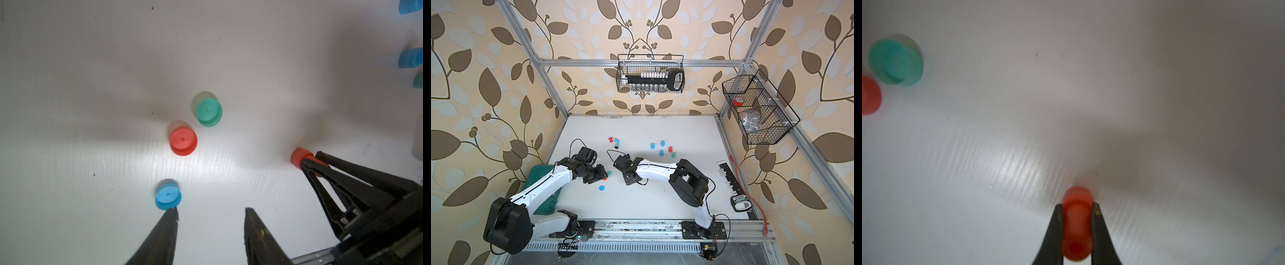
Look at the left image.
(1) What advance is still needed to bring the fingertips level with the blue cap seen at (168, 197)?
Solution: 4.7 cm more.
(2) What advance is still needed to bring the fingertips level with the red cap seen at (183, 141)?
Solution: 6.2 cm more.
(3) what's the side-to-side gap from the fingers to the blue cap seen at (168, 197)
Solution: Roughly 4.4 cm to the left for the blue cap seen at (168, 197).
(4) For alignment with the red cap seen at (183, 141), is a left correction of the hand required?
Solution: yes
